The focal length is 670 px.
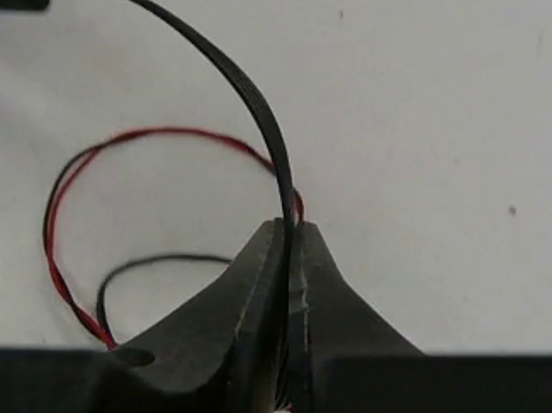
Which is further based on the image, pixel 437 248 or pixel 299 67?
pixel 299 67

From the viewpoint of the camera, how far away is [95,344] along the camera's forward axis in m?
0.43

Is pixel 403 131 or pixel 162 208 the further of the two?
pixel 403 131

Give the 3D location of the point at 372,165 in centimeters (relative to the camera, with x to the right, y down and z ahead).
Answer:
(7.2, -3.1, 49.2)

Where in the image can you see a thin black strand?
[236,77]

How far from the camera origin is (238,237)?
18.21 inches

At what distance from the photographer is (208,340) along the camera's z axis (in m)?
0.08

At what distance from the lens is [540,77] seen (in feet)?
1.76

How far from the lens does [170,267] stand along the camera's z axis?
45.0cm

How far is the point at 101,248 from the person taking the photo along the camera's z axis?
45.0 centimetres

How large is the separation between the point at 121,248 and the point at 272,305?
1.197 feet

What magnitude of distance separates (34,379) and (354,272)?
435mm

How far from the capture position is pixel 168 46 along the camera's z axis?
0.51 m

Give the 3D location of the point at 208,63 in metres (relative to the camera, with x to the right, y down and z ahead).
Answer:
(-0.051, -0.109, 0.506)

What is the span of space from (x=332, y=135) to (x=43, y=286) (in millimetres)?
225

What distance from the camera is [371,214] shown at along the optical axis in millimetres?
479

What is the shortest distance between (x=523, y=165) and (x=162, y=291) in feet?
0.94
